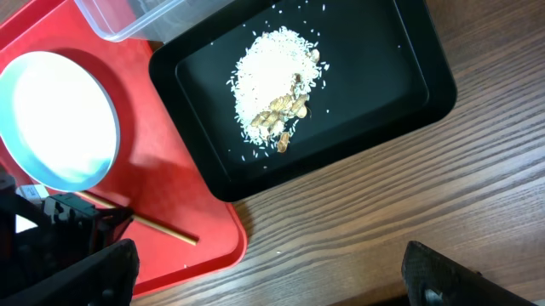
How far apart are the jaw tips and the round plate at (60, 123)? Answer: Looks like 40.9cm.
How far apart are the jaw tips and the black tray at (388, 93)? Answer: Looks like 25.3cm.
